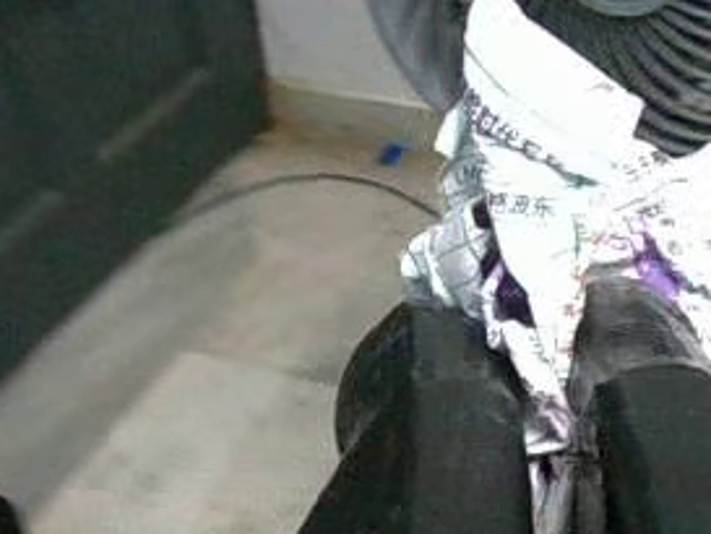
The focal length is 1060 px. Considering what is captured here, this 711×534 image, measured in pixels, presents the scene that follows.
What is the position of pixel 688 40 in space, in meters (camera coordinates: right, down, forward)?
(0.146, -0.099, 0.449)

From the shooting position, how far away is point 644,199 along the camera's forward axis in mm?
93

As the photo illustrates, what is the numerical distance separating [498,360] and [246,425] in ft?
3.46

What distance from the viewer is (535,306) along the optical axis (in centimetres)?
7.8

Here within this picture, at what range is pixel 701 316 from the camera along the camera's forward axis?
9.4cm

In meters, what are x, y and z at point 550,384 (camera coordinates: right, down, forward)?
(0.014, 0.008, 0.075)

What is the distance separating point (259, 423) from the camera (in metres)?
1.11

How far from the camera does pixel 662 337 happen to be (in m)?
0.07

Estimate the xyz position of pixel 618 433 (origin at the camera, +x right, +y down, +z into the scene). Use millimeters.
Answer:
(17, 11, 67)

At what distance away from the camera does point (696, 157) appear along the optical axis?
0.323 ft

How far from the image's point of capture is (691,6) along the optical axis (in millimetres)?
437

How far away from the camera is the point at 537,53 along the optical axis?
0.09 metres

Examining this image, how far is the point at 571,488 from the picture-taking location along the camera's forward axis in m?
0.07
